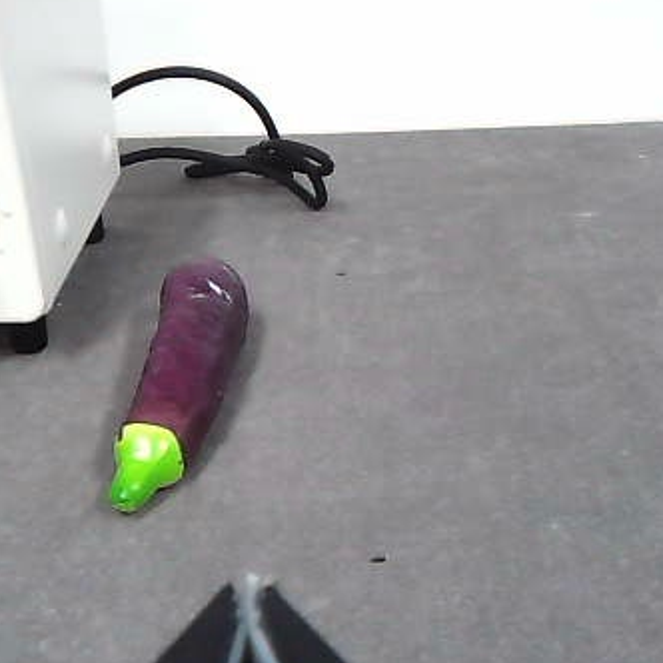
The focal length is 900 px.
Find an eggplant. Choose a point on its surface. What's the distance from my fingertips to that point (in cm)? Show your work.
Where the fingertips would meet: at (255, 604), depth ≈ 13.4 cm
Eggplant: at (196, 342), depth ≈ 38.2 cm
Forward = object depth - fingertip depth = 38.2 - 13.4 = 24.8 cm
Right of the fingertips ≈ -2.5 cm
Down from the fingertips ≈ -6.3 cm
Distance = √(forward² + right² + down²) = √(24.8² + (-2.5)² + (-6.3)²) = 25.7 cm
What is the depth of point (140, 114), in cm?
75.4
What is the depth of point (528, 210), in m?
0.599
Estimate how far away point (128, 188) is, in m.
0.652
